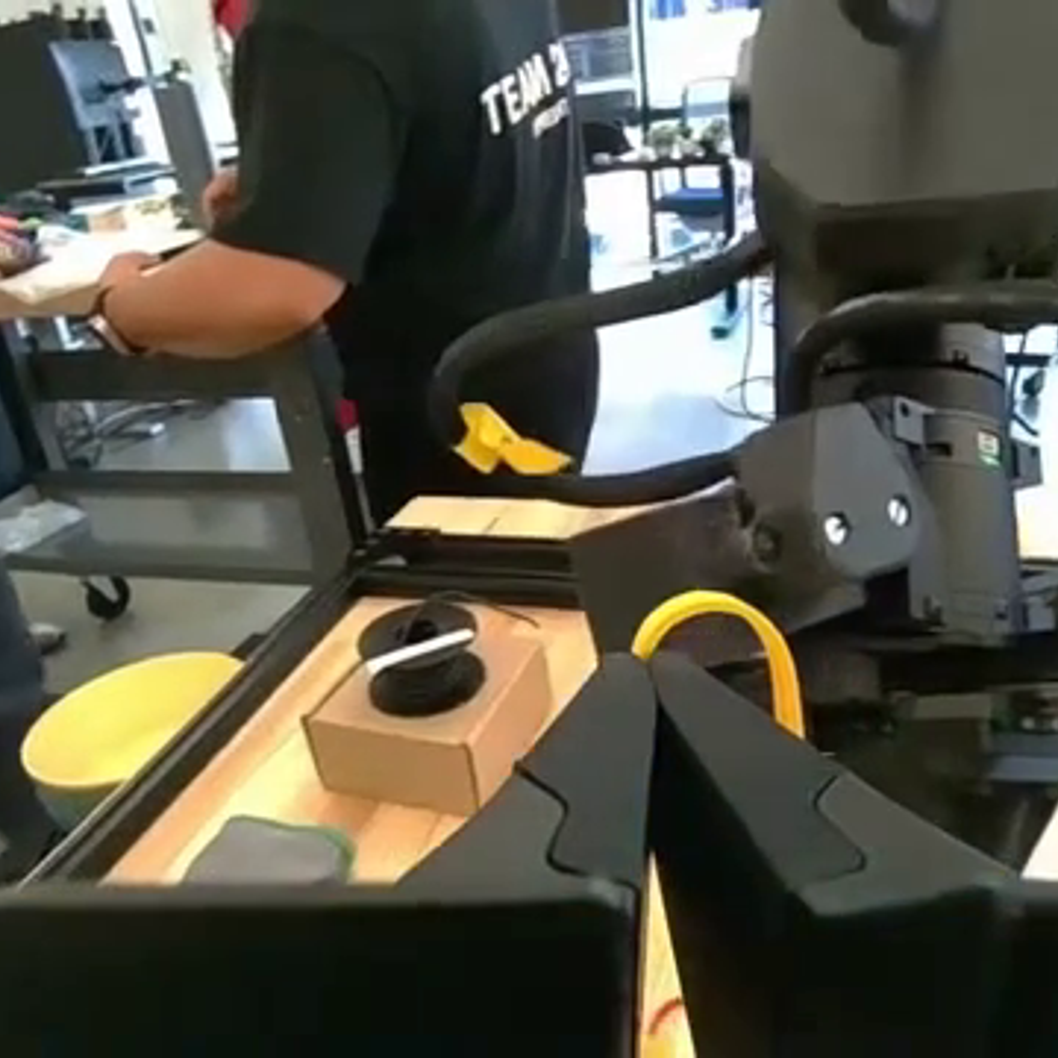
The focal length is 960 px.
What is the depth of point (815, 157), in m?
0.169
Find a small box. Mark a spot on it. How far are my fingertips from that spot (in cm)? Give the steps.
Where the fingertips would meet: pixel (653, 703), depth ≈ 11.0 cm
Small box: pixel (430, 762), depth ≈ 50.9 cm
Forward = object depth - fingertip depth = 50.9 - 11.0 = 39.9 cm
Right of the fingertips ≈ -8.2 cm
Down from the fingertips ≈ 10.2 cm
Total distance = sqrt(forward^2 + right^2 + down^2) = sqrt(39.9^2 + (-8.2)^2 + 10.2^2) = 42.0 cm
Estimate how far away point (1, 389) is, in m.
2.273
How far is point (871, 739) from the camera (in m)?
0.207
